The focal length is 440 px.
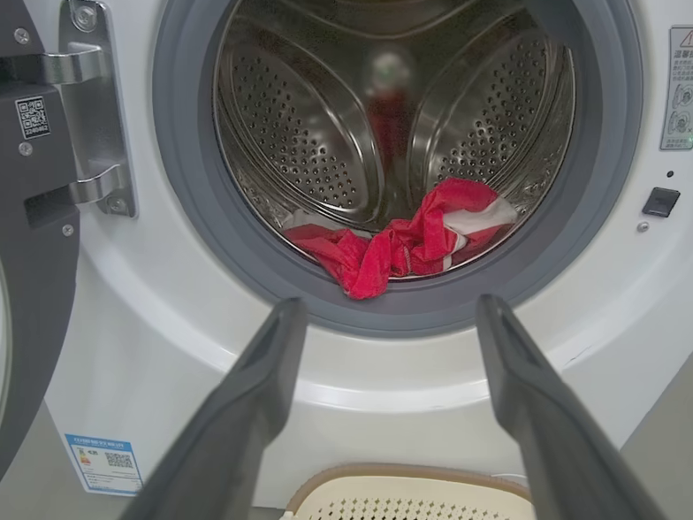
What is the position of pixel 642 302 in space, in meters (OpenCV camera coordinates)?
(0.239, 0.035, 0.328)

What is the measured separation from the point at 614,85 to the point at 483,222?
17.9 cm

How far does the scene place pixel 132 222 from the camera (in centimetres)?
33.1

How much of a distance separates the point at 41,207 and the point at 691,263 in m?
0.440

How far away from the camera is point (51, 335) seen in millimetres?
292

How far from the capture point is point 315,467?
1.521 ft

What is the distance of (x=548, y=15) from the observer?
253 mm

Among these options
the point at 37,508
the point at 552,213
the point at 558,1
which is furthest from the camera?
the point at 37,508

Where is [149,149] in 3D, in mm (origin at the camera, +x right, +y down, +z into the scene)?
(-131, -74, 298)

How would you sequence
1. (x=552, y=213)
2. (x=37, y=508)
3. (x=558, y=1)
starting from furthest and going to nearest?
1. (x=37, y=508)
2. (x=552, y=213)
3. (x=558, y=1)

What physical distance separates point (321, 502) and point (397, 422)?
120mm

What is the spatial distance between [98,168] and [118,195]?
0.086 ft

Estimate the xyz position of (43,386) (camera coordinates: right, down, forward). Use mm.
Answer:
(-195, 81, 297)

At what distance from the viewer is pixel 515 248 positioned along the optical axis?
356mm

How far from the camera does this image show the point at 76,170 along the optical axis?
271 millimetres

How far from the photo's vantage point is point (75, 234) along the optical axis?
286mm

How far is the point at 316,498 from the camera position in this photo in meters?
0.441

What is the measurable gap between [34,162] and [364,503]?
1.389ft

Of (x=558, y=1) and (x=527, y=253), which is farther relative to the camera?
(x=527, y=253)

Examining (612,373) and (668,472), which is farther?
(668,472)

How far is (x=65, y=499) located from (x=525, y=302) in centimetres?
55.2

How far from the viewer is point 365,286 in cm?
39.2

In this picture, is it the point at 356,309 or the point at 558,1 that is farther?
the point at 356,309
